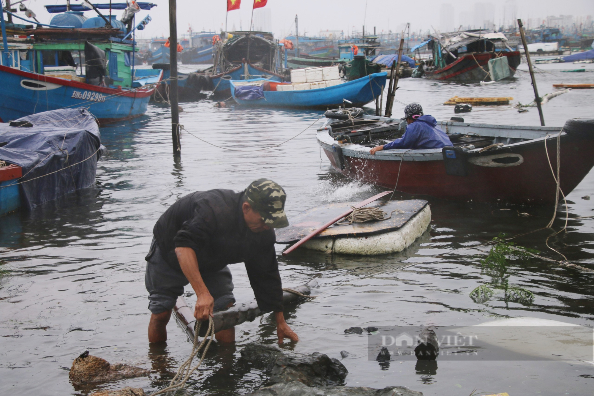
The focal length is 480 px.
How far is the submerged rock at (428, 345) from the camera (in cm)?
339.6
